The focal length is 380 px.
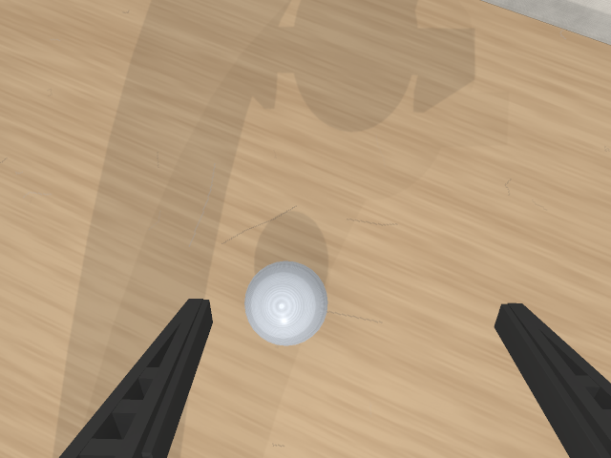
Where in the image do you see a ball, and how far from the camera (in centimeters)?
(285,302), 15.6 centimeters

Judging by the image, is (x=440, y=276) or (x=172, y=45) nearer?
(x=440, y=276)

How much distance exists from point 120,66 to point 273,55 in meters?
0.087

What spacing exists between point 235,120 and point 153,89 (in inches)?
2.00

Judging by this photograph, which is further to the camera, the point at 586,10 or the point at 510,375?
the point at 586,10

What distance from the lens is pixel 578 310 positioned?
7.31 inches

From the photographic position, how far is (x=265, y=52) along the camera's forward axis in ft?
0.689

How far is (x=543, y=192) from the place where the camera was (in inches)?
7.60

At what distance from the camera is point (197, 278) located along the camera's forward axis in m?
0.198

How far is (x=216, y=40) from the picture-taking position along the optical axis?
0.697 feet

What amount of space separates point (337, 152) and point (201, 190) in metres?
0.076

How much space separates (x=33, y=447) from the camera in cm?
19.3

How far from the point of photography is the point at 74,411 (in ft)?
0.636

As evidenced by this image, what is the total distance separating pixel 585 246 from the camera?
0.189 m

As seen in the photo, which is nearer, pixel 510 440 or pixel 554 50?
pixel 510 440

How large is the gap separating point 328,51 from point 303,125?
0.045m

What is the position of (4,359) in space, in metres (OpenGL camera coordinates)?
(-0.159, -0.069, -0.199)

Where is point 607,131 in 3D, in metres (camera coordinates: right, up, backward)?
(0.156, 0.050, -0.195)
